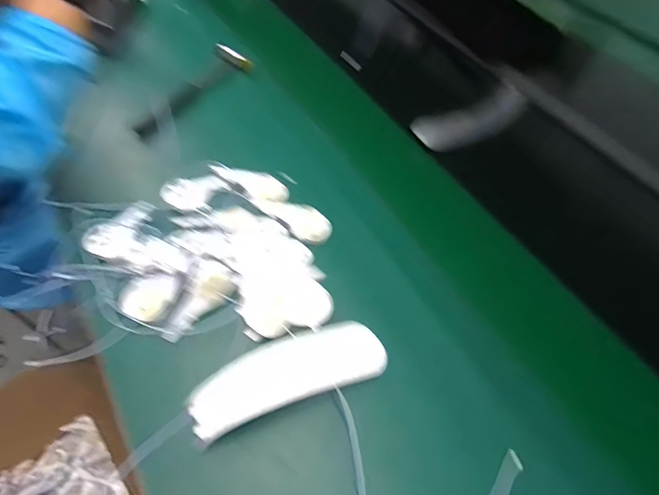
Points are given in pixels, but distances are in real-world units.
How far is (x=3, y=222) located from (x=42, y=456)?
1.742ft

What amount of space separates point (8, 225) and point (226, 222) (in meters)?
0.425

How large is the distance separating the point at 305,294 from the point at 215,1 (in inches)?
33.45

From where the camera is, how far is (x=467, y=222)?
73.0 centimetres

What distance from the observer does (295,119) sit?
2.581 feet

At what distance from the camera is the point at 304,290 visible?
0.465m

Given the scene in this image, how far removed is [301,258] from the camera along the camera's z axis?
48.5 centimetres

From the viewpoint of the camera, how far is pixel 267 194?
21.46 inches

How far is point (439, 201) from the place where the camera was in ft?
2.486

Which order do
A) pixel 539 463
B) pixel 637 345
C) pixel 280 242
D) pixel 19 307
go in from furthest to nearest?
pixel 637 345, pixel 19 307, pixel 539 463, pixel 280 242

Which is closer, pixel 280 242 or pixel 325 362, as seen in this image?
pixel 325 362

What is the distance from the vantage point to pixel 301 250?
493 mm

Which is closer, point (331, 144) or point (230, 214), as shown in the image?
point (230, 214)

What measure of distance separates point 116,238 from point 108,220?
0.028 metres

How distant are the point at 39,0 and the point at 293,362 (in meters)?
0.446

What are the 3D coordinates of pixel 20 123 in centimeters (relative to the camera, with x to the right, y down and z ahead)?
(-31.2, -12.5, 40.8)

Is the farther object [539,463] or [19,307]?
[19,307]

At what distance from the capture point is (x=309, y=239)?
1.687 ft

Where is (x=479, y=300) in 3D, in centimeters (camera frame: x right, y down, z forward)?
(25.7, 9.1, 69.0)

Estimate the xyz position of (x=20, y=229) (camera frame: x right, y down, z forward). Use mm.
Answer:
(-513, -30, 671)

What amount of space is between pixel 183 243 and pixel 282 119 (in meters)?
0.392

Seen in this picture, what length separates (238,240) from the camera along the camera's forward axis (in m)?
0.490

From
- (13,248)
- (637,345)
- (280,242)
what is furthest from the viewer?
(637,345)
